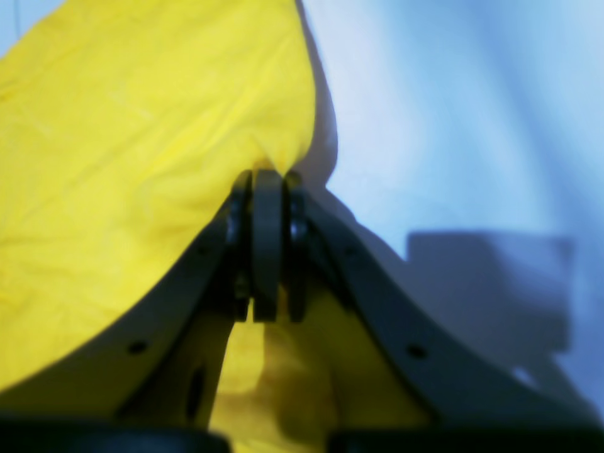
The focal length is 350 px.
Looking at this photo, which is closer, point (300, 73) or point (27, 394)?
point (27, 394)

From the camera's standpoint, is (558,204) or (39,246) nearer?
(558,204)

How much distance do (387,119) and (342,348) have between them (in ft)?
0.266

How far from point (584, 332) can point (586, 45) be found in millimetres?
84

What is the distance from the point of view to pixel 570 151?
0.108 metres

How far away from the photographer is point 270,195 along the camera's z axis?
0.096 m

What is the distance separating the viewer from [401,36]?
0.119m

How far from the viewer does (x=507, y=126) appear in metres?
0.112

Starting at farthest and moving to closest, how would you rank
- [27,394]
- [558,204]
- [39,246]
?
[39,246] > [558,204] > [27,394]

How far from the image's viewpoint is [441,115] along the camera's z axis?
0.117 m

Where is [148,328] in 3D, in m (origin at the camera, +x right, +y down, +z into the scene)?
(-0.028, 0.018, 0.060)

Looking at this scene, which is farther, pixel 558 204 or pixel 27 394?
pixel 558 204

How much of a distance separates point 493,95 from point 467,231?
43 millimetres

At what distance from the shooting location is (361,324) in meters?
0.066

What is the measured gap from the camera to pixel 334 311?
8.0 cm

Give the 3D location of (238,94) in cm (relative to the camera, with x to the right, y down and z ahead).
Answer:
(-2.3, -4.8, 12.4)

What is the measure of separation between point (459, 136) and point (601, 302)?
0.064 meters

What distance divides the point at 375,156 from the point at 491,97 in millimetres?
39

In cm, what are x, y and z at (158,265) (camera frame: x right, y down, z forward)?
(-5.9, 1.6, 13.8)

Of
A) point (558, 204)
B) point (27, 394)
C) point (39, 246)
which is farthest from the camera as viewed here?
point (39, 246)

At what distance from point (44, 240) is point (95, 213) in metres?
0.032

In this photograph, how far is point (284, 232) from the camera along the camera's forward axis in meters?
0.095

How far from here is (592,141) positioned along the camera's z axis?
106mm
